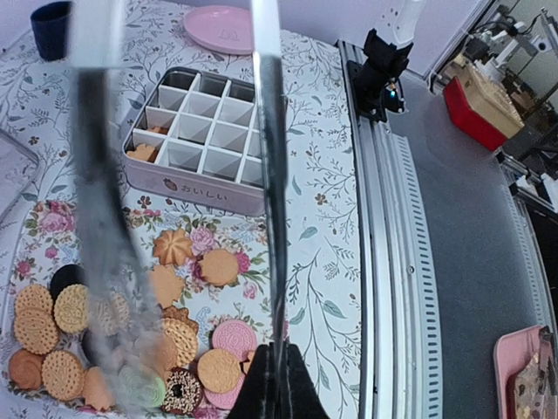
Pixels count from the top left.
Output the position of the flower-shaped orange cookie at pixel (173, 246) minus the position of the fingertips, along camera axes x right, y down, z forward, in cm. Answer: (-10.6, -1.0, 19.8)
